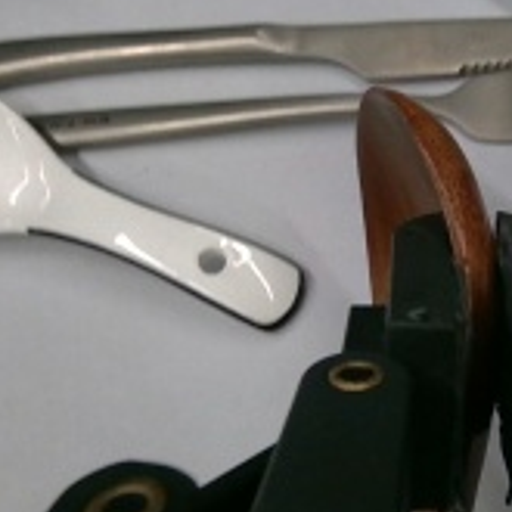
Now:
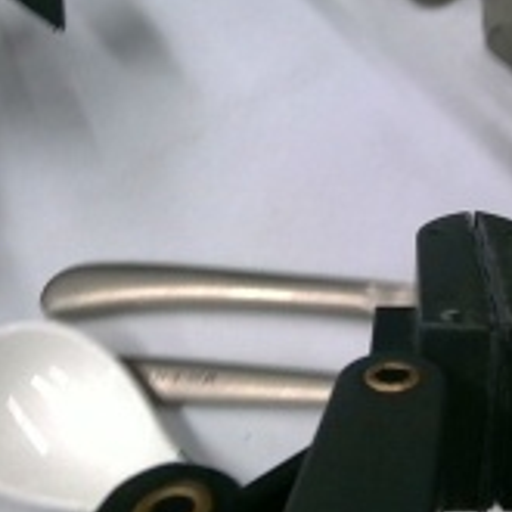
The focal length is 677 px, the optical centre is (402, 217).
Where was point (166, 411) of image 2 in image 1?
[65, 156]
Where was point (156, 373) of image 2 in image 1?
[54, 125]
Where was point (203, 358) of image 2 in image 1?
[101, 110]
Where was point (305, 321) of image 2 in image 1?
[201, 69]
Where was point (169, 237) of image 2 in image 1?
[63, 19]
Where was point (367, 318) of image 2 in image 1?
[260, 57]
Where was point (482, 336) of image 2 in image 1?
on the gripper
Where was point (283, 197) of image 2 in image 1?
out of view
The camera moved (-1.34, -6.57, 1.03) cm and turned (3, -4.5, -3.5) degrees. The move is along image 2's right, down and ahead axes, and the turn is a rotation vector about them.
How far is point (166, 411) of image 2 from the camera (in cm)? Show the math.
In image 1: (65, 156)
Lens distortion: small
Corrected for the turn = (65, 156) rotated by (-3, 4.5, 3.5) degrees = (133, 175)
Parallax in y = 175 - 411 = -236 px
Pixels from centre = 175 - 217 = -42 px
Depth = (focal length * move down - pixels from centre * move ahead) / parallax = (677 * (-6.57) - (-42) * 1.03) / (-236) = (-4447.89 - (-43.26)) / (-236) = -4404.63 / (-236) = 18.7 cm
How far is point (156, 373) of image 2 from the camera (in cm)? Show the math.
In image 1: (54, 125)
Lens distortion: small
Corrected for the turn = (54, 125) rotated by (-3, 4.5, 3.5) degrees = (126, 145)
Parallax in y = 145 - 373 = -228 px
Pixels from centre = 145 - 217 = -72 px
Depth = (focal length * move down - pixels from centre * move ahead) / parallax = (677 * (-6.57) - (-72) * 1.03) / (-228) = (-4447.89 - (-74.16)) / (-228) = -4373.73 / (-228) = 19.2 cm
